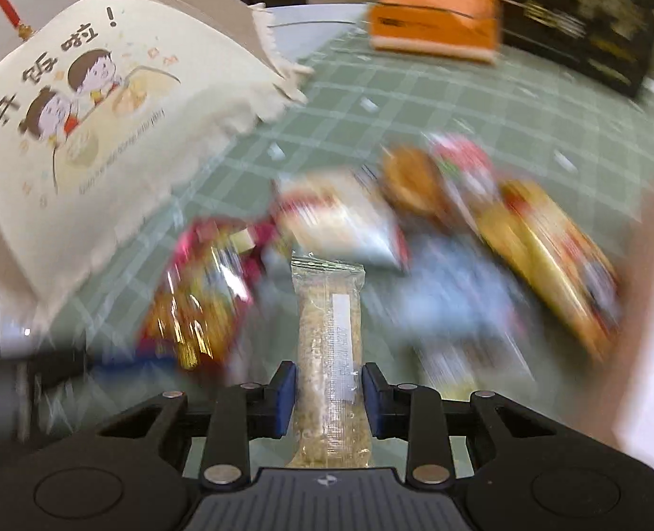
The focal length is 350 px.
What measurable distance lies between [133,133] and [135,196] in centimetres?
6.7

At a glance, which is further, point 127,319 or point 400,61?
point 400,61

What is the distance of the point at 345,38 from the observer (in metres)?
0.426

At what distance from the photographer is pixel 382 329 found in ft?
0.651

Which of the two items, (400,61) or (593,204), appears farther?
(400,61)

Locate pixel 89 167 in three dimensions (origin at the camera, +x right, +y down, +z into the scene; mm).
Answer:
(-240, -102, 276)

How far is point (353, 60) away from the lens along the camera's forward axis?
1.253ft

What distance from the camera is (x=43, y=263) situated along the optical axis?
263mm

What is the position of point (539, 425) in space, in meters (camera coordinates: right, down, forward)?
(0.051, 0.038, 0.063)

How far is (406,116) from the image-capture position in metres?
0.307

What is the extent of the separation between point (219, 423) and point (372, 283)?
0.155m

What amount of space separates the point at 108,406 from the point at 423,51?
0.497m

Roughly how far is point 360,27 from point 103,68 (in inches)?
14.85

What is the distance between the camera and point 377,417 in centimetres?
8.5

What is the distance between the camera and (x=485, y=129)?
10.98 inches

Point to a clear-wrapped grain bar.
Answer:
(327, 308)

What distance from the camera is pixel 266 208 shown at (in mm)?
271
